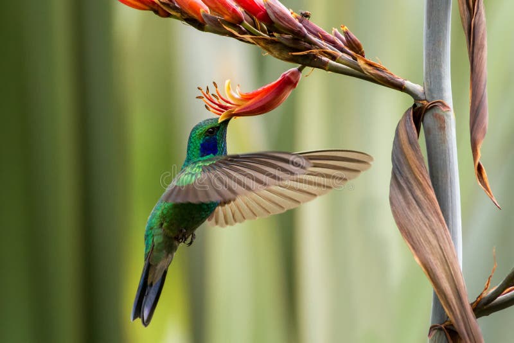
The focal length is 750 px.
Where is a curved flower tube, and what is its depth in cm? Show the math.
Location: (251, 98)
Endpoints: (206, 107), (297, 84)
Size in the image = √((297 − 206)² + (107 − 84)²) = 94 px
True size ≈ 2.9 cm
Distance = focal length × true size ÷ size in the image = 750 × 2.9 ÷ 94 = 23.1 cm
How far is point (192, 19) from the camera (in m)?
0.210
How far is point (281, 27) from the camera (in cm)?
19.9
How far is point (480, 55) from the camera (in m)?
0.201
